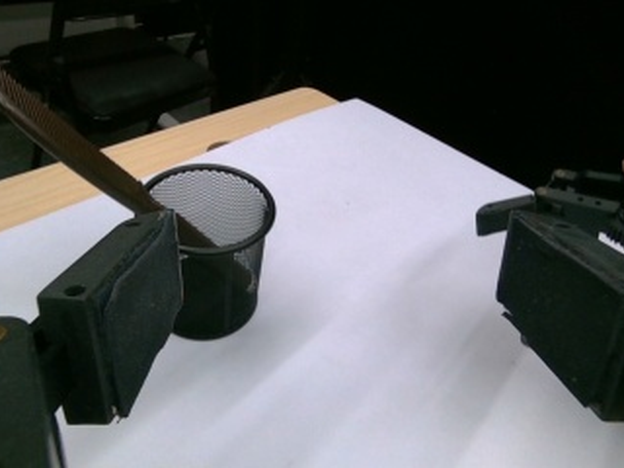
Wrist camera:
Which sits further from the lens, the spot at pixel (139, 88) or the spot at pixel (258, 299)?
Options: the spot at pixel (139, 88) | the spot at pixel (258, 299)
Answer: the spot at pixel (139, 88)
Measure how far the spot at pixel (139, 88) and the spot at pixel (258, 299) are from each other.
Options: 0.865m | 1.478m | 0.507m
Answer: 0.865m
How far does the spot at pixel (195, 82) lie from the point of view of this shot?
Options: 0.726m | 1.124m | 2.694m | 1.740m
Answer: 1.124m
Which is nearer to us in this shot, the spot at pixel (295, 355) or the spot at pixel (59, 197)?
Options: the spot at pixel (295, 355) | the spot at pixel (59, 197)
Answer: the spot at pixel (295, 355)
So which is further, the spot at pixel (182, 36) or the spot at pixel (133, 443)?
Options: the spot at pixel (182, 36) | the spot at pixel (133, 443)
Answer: the spot at pixel (182, 36)
